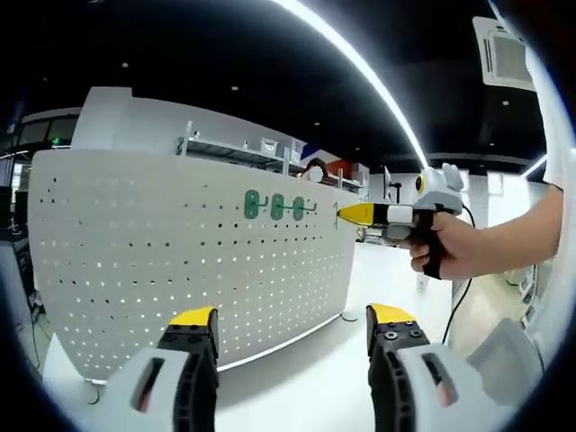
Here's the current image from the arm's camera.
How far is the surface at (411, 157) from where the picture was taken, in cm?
About 419.2 cm.
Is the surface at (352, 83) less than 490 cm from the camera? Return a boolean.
True
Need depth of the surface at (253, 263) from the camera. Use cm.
About 30.4 cm.
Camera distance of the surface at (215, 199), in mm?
About 251 mm.
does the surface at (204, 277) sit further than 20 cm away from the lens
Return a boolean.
True
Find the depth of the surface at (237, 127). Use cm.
About 281.4 cm.
